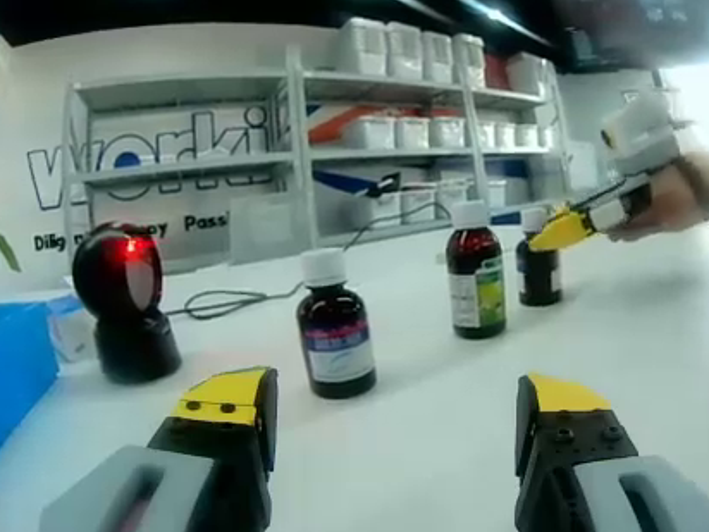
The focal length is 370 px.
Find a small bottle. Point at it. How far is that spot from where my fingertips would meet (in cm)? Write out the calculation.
Where the fingertips would meet: at (380, 368), depth: about 12.4 cm
Small bottle: at (332, 321), depth: about 21.8 cm
Forward = object depth - fingertip depth = 21.8 - 12.4 = 9.4 cm
Right of the fingertips: about -3.1 cm
Down from the fingertips: about 0.7 cm
Straight-line distance = sqrt(forward^2 + right^2 + down^2) = sqrt(9.4^2 + (-3.1)^2 + 0.7^2) = 9.9 cm
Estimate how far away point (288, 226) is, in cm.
202.3
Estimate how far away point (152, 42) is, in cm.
211.5
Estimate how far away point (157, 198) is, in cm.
216.5
